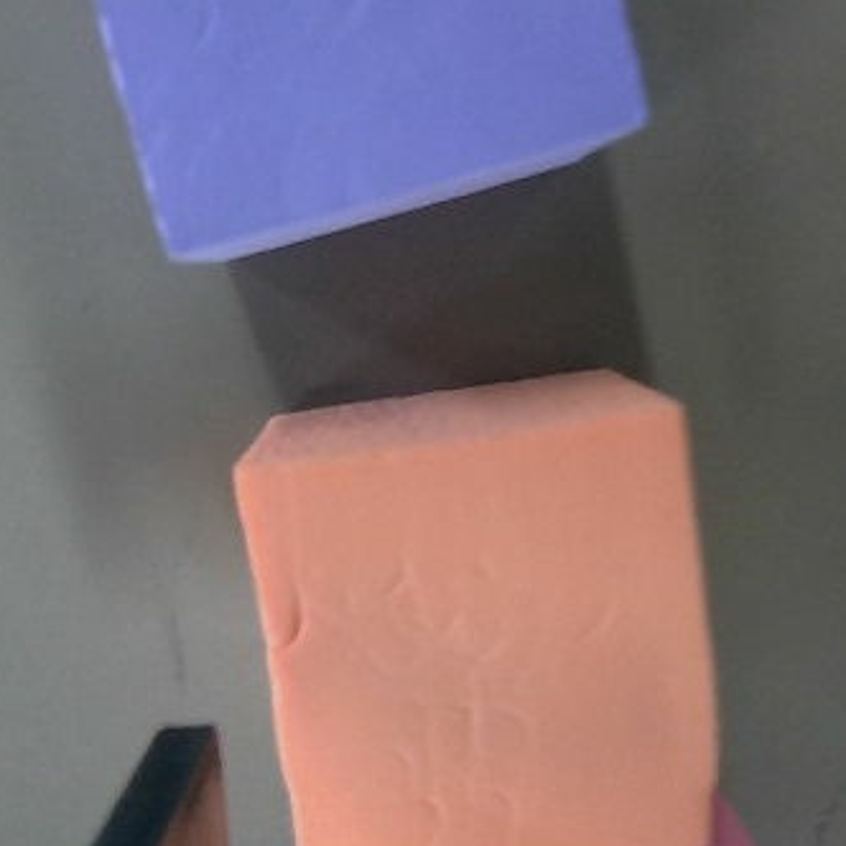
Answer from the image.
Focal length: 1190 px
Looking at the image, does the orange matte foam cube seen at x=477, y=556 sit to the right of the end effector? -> Nope
